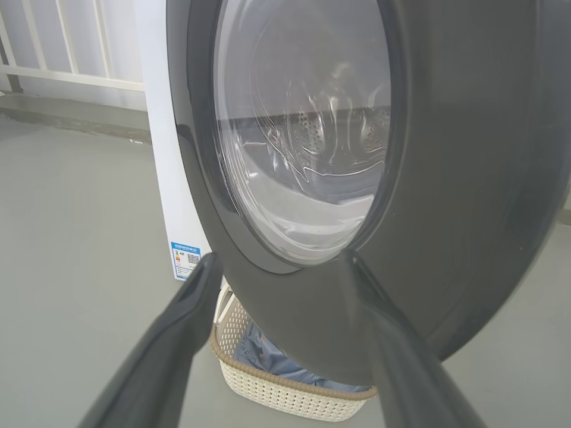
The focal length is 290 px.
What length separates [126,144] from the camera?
1.292 m

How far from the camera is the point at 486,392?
53.3 centimetres

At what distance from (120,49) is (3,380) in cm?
118.7

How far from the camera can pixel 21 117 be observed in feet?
4.405

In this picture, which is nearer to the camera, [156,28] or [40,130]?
[156,28]

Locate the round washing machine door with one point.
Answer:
[473,178]

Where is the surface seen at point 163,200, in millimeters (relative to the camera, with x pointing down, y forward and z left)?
(-24, 544, 221)

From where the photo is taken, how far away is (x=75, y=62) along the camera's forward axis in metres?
1.228

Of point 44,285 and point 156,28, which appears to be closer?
point 156,28

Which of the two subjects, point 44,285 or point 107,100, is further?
point 107,100

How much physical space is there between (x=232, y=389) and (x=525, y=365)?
586 mm

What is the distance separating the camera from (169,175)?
0.511 m

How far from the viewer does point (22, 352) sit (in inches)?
20.18

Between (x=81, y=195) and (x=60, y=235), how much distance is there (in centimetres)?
19.7

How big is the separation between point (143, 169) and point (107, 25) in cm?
59.1

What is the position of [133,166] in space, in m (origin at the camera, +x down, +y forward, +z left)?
(-0.179, 1.129, 0.576)

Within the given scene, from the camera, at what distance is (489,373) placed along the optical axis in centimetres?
56.5

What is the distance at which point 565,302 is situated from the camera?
0.754 meters
